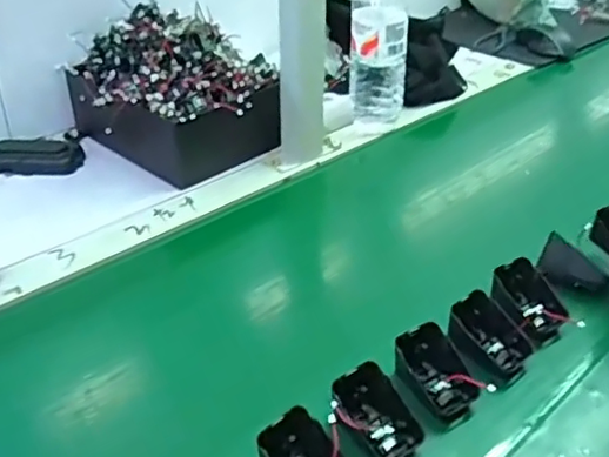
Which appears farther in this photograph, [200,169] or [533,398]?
[200,169]

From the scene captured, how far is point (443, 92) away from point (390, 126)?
5.39 inches

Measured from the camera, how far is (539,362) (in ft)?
1.823

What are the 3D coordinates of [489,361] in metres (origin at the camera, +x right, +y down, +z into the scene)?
(0.149, 0.107, 0.542)

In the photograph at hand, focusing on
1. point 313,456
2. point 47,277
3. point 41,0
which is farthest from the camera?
point 41,0

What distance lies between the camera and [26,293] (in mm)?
631

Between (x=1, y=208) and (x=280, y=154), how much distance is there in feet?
1.027

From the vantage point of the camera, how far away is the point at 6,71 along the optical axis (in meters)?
0.819

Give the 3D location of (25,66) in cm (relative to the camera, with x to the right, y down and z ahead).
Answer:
(-33.6, -19.6, 83.2)

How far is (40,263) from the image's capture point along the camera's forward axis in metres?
0.663

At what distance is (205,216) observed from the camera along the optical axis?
75.3 cm

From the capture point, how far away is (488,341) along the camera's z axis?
22.00 inches

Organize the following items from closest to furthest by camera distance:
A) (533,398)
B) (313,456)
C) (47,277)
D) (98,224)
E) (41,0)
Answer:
1. (313,456)
2. (533,398)
3. (47,277)
4. (98,224)
5. (41,0)

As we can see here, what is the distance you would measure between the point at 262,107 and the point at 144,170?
16.2cm

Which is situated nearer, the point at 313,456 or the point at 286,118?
the point at 313,456

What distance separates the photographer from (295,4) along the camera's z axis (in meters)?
0.741

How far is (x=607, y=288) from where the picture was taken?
620 mm

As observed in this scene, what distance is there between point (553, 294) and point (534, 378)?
8.6 cm

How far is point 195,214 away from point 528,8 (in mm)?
838

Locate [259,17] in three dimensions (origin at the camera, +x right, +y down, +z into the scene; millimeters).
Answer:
(-60, -280, 892)

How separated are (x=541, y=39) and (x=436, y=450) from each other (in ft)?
2.871

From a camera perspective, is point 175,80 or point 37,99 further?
point 37,99

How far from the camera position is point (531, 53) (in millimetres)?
1152
